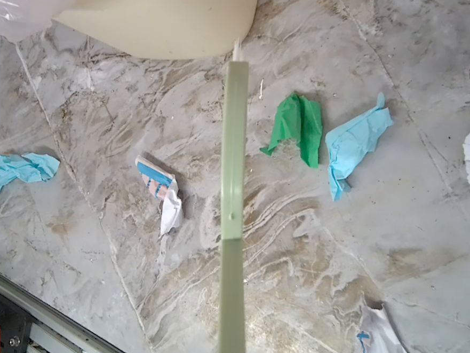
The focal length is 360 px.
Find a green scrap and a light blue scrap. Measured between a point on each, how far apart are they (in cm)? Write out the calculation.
Green scrap: pixel (298, 115), depth ~ 32.6 cm
Light blue scrap: pixel (355, 137), depth ~ 29.6 cm
Gap in the image plane ~ 4.7 cm
Depth gap = 32.6 - 29.6 = 3.0 cm
Total distance = sqrt(gap in the image plane**2 + depth gap**2) = sqrt(4.7**2 + 3.0**2) = 5.6 cm
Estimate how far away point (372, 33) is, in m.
0.318
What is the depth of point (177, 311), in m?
0.395
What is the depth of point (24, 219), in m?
0.528
